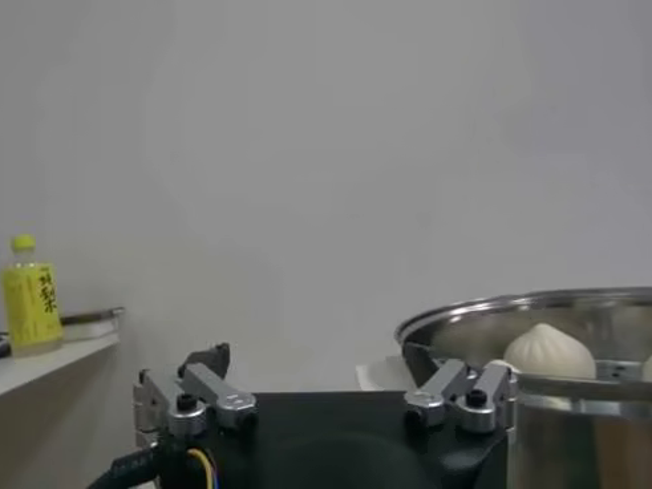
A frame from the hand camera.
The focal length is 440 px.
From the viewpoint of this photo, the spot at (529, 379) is 23.3 centimeters away.
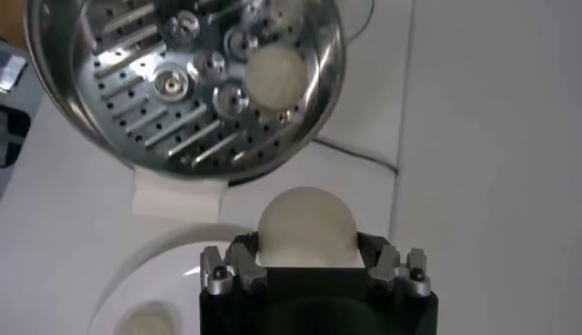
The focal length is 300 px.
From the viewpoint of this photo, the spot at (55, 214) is 41.7 centimeters away.
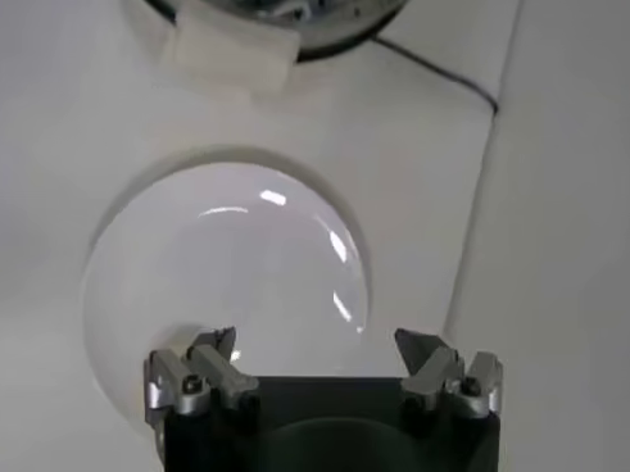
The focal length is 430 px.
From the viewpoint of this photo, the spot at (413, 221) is 54.7 centimeters away.
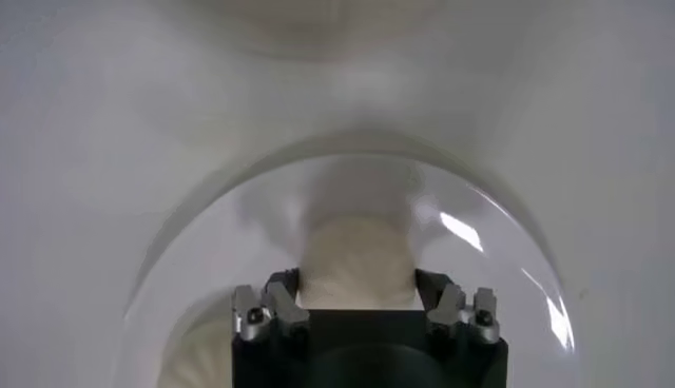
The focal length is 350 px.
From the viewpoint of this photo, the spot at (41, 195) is 23.1 centimeters away.
